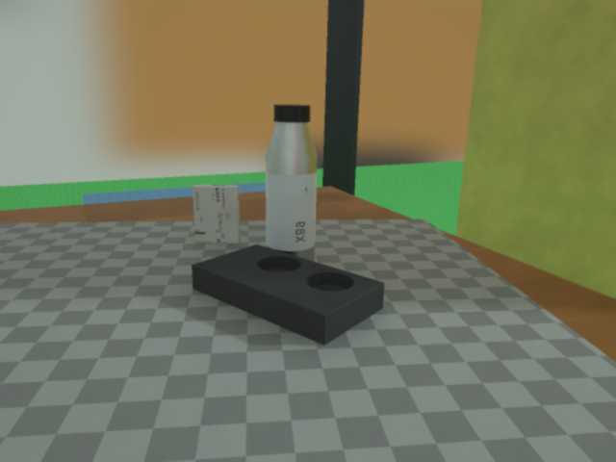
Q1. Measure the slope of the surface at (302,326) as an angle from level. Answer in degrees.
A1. 90

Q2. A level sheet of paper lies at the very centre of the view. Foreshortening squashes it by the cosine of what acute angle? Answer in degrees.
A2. 73

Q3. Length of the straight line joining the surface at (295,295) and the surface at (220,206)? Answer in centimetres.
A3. 17.8

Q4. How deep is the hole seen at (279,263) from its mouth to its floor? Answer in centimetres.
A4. 1.0

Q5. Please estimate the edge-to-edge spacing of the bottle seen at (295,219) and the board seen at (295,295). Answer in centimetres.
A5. 1.0

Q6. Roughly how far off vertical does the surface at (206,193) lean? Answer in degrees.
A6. 0

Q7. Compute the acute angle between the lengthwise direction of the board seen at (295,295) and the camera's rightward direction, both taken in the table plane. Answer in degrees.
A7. 39

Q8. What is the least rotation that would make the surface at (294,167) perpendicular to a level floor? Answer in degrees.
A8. 0

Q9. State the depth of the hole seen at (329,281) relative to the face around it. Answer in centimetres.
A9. 0.9

